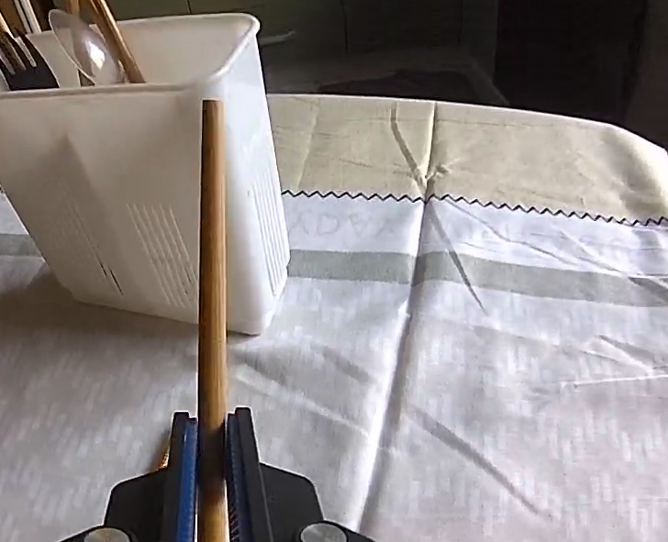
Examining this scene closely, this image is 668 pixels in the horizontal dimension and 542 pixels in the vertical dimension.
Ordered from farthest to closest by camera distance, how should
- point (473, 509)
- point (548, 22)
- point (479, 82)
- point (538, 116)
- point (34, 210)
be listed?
point (479, 82) > point (548, 22) > point (538, 116) > point (34, 210) > point (473, 509)

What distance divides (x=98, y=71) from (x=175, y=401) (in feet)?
0.553

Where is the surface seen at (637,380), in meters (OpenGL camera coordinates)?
(0.168, -0.055, -0.272)

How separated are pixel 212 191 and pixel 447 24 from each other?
6.111ft

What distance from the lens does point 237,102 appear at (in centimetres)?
20.7

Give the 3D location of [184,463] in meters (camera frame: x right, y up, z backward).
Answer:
(-0.026, -0.035, -0.097)

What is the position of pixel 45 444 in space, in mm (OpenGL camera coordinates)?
(-149, -93, -260)

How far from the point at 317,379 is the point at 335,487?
0.194 ft

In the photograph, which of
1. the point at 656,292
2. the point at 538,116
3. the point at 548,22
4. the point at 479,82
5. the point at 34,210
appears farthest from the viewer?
the point at 479,82

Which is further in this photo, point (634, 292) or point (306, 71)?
point (306, 71)

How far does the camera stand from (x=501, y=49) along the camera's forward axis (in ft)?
5.009

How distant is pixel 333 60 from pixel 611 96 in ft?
3.321

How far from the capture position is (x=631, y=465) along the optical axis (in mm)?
243

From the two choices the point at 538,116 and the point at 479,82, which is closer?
the point at 538,116

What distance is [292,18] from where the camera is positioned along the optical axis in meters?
1.661

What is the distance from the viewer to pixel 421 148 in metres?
0.409

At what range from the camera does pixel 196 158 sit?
209 millimetres

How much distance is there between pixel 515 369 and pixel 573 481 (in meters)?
0.067

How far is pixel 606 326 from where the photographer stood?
29.8cm

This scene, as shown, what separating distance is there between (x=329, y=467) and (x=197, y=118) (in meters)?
0.164

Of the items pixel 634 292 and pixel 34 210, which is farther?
pixel 634 292

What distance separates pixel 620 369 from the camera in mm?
278

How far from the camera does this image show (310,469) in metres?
0.252
